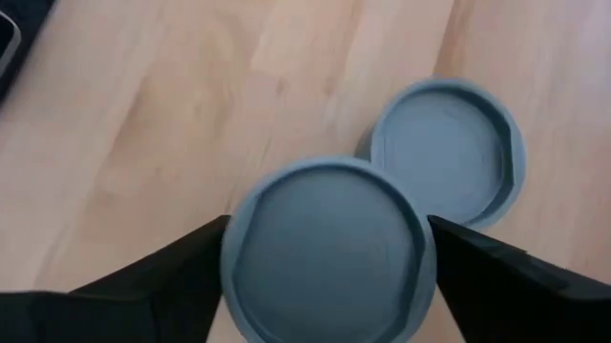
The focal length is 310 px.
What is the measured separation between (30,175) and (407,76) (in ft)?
0.60

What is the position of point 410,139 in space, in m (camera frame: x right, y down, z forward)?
(0.044, -0.014, 0.128)

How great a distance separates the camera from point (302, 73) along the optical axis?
0.508ft

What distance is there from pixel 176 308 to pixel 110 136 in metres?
0.11

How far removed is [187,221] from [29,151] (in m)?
0.08

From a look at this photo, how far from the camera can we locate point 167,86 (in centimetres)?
14.8

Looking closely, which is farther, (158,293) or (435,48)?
(435,48)

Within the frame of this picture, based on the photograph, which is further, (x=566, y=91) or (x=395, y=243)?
(x=566, y=91)

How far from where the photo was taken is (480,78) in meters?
0.16

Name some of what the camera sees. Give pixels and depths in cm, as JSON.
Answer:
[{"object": "tuna can", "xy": [447, 151], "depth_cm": 12.9}, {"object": "pea can", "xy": [324, 252], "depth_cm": 9.3}]

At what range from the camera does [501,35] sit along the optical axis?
0.551 ft

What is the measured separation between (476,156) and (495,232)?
0.05m

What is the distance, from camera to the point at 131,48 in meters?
0.15

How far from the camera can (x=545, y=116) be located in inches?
6.42

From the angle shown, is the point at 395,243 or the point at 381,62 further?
the point at 381,62

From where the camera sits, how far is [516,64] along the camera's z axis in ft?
0.55

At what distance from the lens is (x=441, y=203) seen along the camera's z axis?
0.412ft

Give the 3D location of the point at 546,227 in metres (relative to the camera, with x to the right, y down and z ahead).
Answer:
(0.122, 0.027, 0.154)
